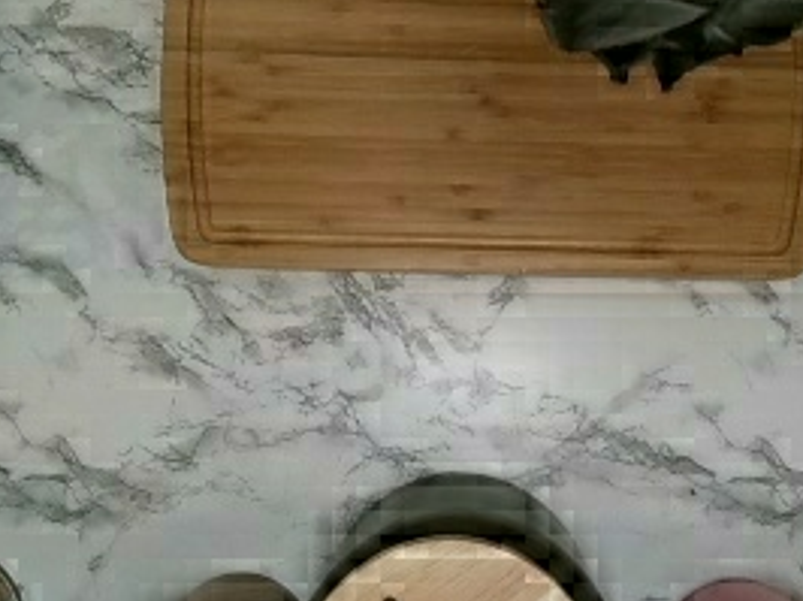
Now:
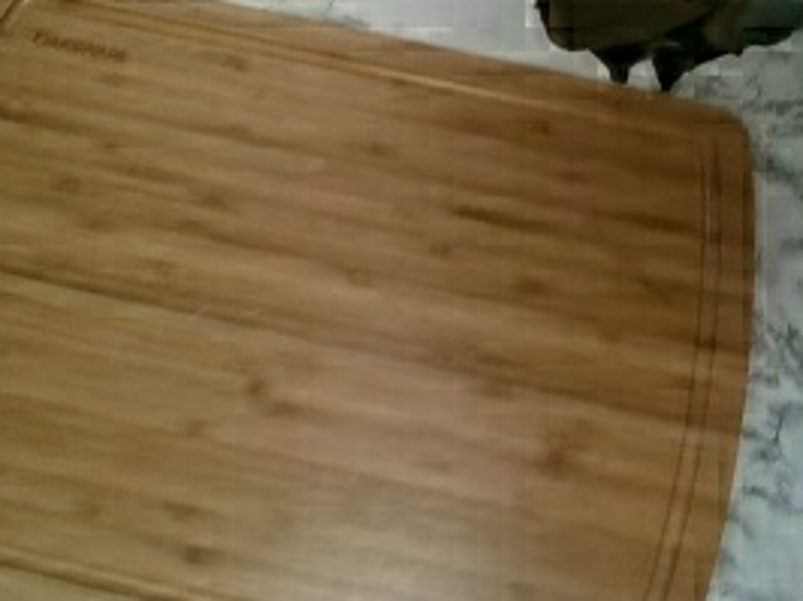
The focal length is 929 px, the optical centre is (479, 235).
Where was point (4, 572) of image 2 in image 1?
[350, 252]
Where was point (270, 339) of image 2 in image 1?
[487, 65]
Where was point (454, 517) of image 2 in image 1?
[645, 159]
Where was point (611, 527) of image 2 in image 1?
[753, 144]
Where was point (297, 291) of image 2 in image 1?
[497, 27]
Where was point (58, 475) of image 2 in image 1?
[367, 183]
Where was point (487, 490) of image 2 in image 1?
[664, 137]
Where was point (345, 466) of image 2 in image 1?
[562, 140]
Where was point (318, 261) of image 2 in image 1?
[506, 2]
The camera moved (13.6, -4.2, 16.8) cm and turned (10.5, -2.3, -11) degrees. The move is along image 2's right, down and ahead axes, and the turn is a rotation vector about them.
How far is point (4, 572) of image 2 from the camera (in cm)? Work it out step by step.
Match in image 1: (350, 252)
Lens distortion: small
With the camera's turn undone = (350, 252) rotated by (-10.5, 2.3, 11) degrees = (368, 401)
Disparity in x = 368 − 4 = 364 px
Pixels from centre = 368 − 479 = -111 px
Depth = (focal length × move right − pixels from centre × move ahead) ÷ disparity = (929 × 13.6 − (-111) × 16.8) ÷ 364 = (12634.4 − (-1864.8)) ÷ 364 = 14499.2 ÷ 364 = 39.8 cm
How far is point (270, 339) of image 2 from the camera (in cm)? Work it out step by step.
Match in image 1: (487, 65)
Lens distortion: small
With the camera's turn undone = (487, 65) rotated by (-10.5, 2.3, 11) degrees = (539, 244)
Disparity in x = 539 − 270 = 269 px
Pixels from centre = 539 − 479 = 60 px
Depth = (focal length × move right − pixels from centre × move ahead) ÷ disparity = (929 × 13.6 − 60 × 16.8) ÷ 269 = (12634.4 − 1008) ÷ 269 = 11626.4 ÷ 269 = 43.2 cm
